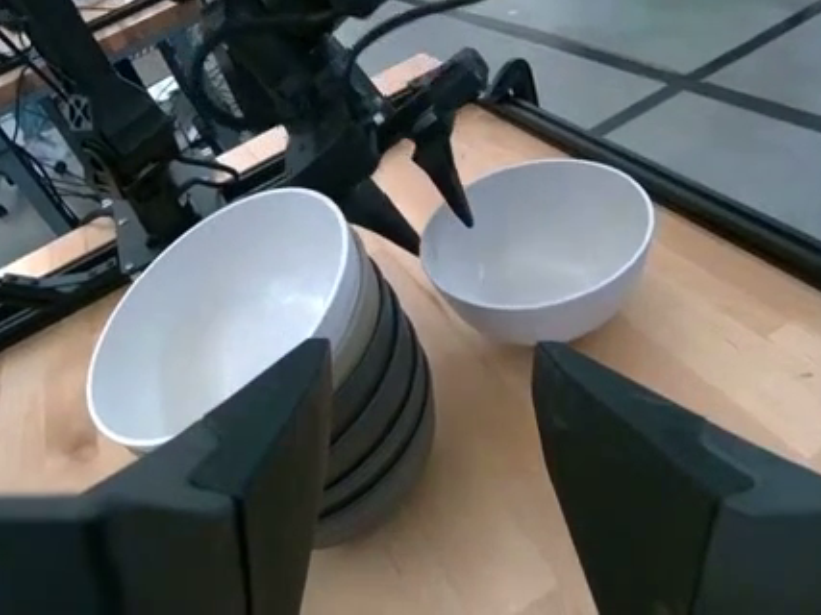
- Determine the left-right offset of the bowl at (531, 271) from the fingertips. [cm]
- 10.0 centimetres to the right
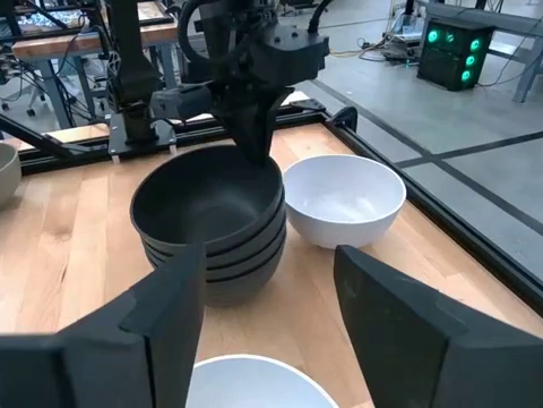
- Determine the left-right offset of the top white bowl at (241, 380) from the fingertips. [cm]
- 0.9 centimetres to the left
